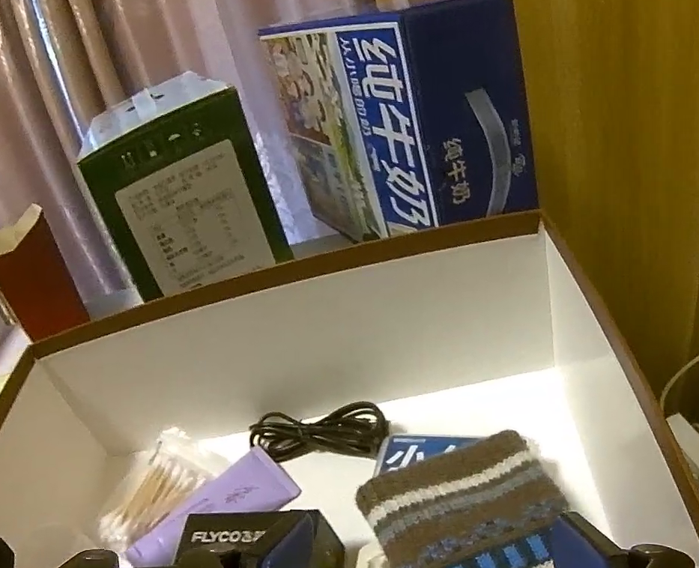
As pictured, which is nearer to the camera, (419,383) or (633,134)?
(419,383)

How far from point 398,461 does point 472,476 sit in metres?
0.06

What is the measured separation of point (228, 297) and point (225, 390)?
2.86 inches

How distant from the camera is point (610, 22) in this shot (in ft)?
1.51

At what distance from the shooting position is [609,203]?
0.56 metres

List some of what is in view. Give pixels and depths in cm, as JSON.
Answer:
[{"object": "sock", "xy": [471, 544], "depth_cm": 20.7}]

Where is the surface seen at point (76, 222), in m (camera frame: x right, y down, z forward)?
(-0.763, -0.198, 1.436)

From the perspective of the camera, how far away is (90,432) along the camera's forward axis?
382mm

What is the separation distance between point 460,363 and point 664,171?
0.38m

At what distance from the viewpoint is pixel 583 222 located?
57.4 centimetres

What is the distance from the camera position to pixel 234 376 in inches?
13.87

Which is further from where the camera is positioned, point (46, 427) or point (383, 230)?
point (383, 230)

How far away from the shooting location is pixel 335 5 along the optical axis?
120.4cm

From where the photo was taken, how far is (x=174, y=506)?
31.7 centimetres

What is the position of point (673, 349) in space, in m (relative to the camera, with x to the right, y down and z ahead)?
(0.436, 0.076, 0.663)

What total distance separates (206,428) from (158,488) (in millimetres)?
59

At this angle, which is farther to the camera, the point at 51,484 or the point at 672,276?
the point at 672,276

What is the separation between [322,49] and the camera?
426 mm
